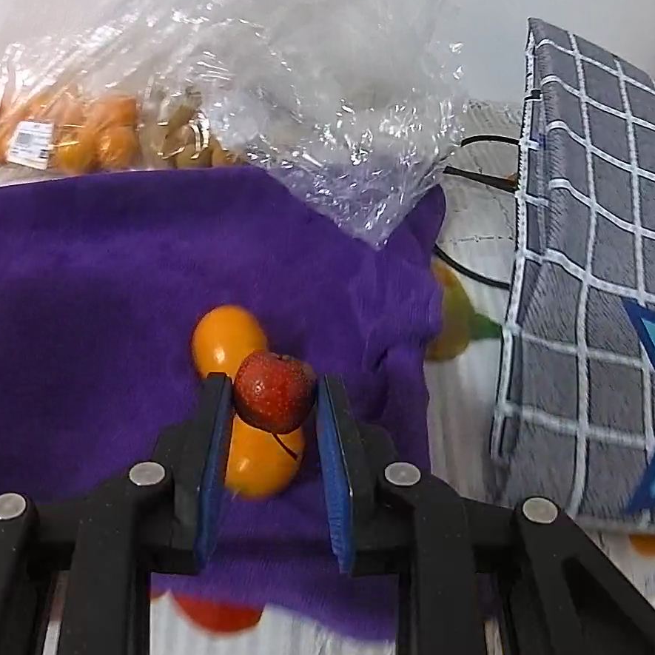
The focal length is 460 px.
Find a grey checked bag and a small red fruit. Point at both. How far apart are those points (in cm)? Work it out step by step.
Grey checked bag: pixel (650, 228), depth ~ 19.9 cm
Small red fruit: pixel (274, 391), depth ~ 11.1 cm
Offset in the image plane ~ 22.7 cm
Depth offset = 19.9 - 11.1 = 8.8 cm
Total distance = sqrt(offset in the image plane**2 + depth offset**2) = sqrt(22.7**2 + 8.8**2) = 24.3 cm
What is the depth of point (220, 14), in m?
0.27
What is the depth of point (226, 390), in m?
0.11
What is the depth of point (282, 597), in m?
0.12
